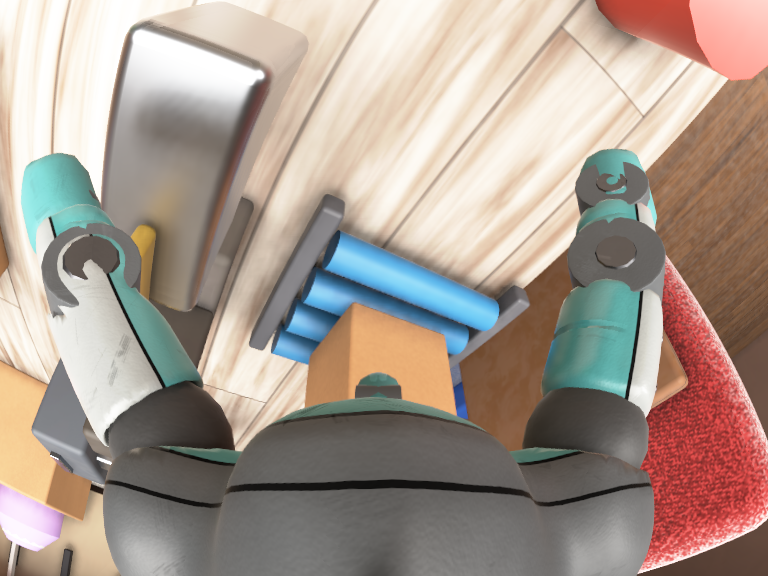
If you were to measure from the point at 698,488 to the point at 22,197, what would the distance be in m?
0.596

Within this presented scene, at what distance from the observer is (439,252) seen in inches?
16.95

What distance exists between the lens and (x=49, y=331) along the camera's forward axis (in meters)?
0.535

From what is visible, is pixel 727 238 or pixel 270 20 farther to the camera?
pixel 727 238

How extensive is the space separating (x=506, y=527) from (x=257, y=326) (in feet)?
1.544

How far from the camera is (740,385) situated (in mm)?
318

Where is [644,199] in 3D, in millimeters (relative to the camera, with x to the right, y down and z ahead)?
(65, -22, 75)

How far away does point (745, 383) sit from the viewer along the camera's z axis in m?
2.083

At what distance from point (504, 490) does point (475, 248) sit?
0.413 meters

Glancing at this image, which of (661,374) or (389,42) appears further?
(661,374)

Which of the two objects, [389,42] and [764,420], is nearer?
[389,42]

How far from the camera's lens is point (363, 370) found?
35.2cm

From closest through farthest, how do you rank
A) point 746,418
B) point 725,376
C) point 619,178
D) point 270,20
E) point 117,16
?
point 619,178 < point 270,20 < point 117,16 < point 746,418 < point 725,376

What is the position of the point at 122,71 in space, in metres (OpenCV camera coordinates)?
(-0.089, -0.074, 0.090)

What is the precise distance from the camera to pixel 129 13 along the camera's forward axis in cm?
21.1

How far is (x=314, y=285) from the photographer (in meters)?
0.401

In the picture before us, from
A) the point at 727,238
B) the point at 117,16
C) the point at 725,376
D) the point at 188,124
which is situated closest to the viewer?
the point at 188,124

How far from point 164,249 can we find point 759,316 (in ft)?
11.473

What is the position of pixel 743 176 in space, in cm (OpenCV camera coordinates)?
(160.5, -49.8, 105.5)

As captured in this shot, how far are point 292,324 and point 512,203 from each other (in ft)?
0.952

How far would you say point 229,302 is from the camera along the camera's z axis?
483 mm

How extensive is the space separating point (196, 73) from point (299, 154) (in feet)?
0.814

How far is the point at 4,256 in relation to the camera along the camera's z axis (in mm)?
377
